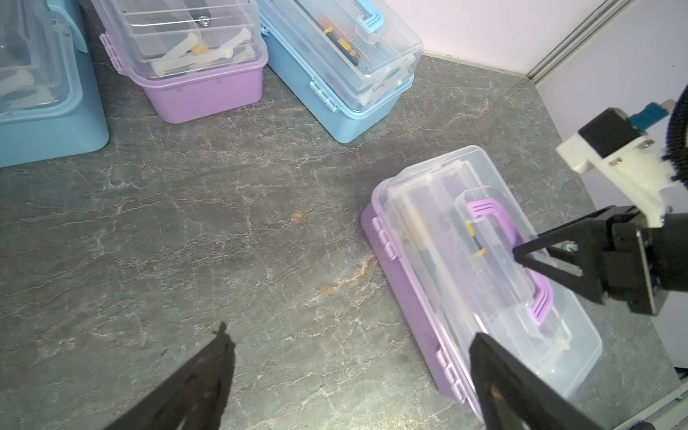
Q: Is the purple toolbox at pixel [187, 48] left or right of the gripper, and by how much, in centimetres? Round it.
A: left: 17 centimetres
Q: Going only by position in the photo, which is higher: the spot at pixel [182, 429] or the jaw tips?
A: the jaw tips
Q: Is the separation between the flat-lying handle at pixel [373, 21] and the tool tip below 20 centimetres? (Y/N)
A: N
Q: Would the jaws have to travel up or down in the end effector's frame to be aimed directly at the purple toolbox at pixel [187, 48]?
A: up
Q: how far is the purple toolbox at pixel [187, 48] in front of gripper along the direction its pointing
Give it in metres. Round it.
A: 0.24 metres
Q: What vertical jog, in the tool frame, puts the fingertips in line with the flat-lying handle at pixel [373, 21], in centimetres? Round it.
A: up: 16 centimetres
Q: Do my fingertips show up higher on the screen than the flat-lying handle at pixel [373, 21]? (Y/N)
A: N
